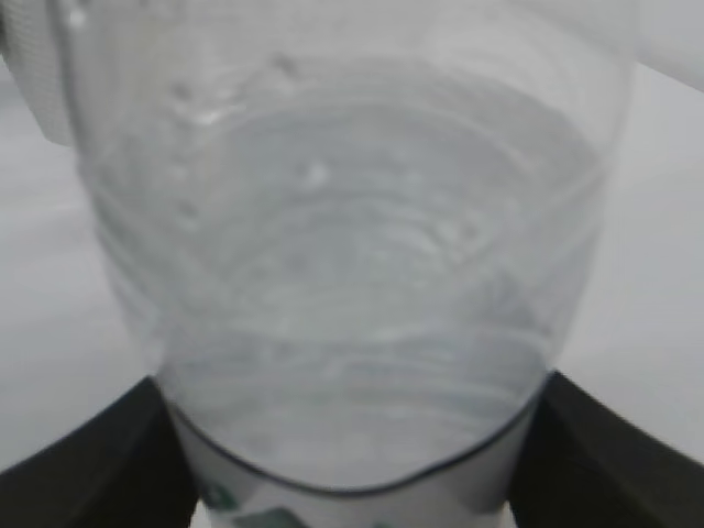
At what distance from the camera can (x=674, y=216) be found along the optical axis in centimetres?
29.9

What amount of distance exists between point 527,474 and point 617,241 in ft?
0.73

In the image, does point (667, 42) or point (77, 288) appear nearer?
point (77, 288)

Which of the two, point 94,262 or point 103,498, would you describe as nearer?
point 103,498

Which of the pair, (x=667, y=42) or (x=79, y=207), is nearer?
(x=79, y=207)

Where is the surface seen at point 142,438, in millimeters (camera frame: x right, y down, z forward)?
(-31, 28, 79)

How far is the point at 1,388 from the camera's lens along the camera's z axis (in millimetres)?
224

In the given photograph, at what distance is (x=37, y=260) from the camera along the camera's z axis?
288 millimetres

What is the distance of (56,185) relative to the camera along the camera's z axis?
13.60 inches

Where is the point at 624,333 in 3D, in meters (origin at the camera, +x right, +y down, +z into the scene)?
(0.117, 0.039, 0.235)

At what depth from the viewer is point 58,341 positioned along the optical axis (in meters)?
0.24

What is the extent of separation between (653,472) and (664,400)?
164mm

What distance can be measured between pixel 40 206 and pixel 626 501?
347 mm

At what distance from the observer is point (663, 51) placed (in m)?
0.45

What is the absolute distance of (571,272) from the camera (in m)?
0.27

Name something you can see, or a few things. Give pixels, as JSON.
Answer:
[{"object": "water", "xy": [352, 331]}]

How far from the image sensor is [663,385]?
215 mm
